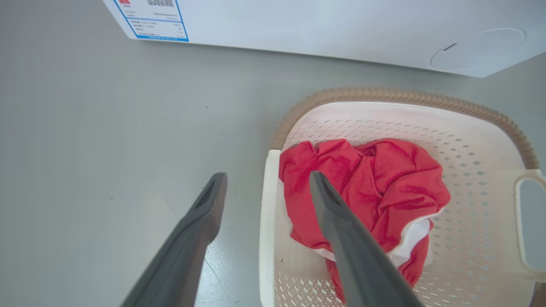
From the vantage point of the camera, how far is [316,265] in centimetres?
26.6

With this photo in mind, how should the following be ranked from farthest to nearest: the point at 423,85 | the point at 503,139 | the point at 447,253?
the point at 423,85
the point at 447,253
the point at 503,139

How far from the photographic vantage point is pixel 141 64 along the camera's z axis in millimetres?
289

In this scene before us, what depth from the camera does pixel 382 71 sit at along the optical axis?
33.6 cm

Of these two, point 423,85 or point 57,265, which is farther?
point 423,85

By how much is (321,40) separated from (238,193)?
0.234 meters

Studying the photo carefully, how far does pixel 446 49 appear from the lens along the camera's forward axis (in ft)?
0.892

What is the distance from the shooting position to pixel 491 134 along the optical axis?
207 mm

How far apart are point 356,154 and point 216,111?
0.656 feet

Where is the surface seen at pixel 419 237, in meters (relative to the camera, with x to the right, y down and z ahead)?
(0.154, 0.093, 0.210)

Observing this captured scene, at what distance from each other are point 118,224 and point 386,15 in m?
0.409

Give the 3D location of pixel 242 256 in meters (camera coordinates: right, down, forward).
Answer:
(-0.040, 0.147, 0.279)

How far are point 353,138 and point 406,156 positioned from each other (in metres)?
0.063

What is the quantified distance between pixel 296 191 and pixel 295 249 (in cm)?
7.9

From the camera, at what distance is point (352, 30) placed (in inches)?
9.72

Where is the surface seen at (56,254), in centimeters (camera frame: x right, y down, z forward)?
(-27.1, 13.4, 24.4)

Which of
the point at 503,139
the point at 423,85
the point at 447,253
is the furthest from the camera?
the point at 423,85

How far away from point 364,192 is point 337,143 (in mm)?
68

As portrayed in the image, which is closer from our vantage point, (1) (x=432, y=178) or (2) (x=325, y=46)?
(1) (x=432, y=178)

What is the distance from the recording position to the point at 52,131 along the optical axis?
0.262 metres

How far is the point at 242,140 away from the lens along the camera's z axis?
0.296 m

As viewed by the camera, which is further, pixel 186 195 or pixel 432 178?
pixel 186 195

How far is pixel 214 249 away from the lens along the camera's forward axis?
0.276 metres
